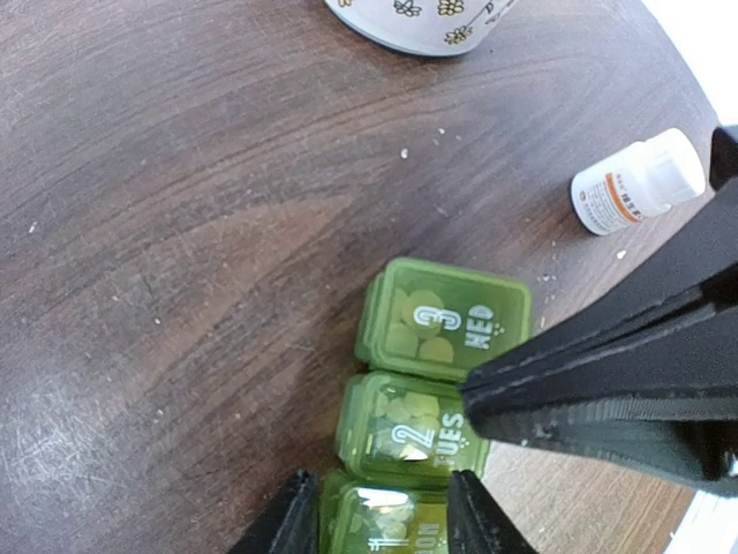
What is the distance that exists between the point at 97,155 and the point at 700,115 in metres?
0.48

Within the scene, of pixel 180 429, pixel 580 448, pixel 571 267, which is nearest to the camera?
pixel 580 448

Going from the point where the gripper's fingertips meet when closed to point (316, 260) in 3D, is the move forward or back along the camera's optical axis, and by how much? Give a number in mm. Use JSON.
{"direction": "forward", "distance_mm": 25}

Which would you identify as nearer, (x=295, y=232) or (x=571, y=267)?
(x=295, y=232)

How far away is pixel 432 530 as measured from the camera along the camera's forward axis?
0.09 meters

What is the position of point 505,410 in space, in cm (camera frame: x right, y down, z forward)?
(2.5, 2.4, 7.2)

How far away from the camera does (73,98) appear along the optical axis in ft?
0.31

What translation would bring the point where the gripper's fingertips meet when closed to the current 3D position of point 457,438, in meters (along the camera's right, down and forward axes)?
(0.019, -0.014, 0.003)

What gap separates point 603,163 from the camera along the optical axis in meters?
0.15

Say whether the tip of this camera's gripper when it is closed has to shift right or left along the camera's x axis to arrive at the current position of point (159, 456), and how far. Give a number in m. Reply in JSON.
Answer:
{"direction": "left", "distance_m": 0.064}

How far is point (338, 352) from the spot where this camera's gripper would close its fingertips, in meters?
0.04

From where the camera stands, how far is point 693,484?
0.06 metres

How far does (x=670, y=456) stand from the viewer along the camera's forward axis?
2.60 inches

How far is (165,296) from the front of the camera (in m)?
0.10

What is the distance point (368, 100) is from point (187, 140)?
0.221ft

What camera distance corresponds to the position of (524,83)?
169 mm

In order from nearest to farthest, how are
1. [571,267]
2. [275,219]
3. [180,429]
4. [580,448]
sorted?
[580,448] < [180,429] < [275,219] < [571,267]

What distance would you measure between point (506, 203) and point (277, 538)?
0.455 feet

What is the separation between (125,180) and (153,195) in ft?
0.04

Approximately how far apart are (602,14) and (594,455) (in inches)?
13.68

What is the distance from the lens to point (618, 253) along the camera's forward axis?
17.1 centimetres

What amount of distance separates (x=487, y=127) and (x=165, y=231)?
132mm

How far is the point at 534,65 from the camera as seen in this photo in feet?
0.58

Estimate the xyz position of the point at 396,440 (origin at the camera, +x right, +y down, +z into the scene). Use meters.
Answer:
(0.004, 0.038, 0.092)

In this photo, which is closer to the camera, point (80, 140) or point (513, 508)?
point (80, 140)

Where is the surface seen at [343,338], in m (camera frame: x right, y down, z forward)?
(-0.011, 0.015, 0.117)
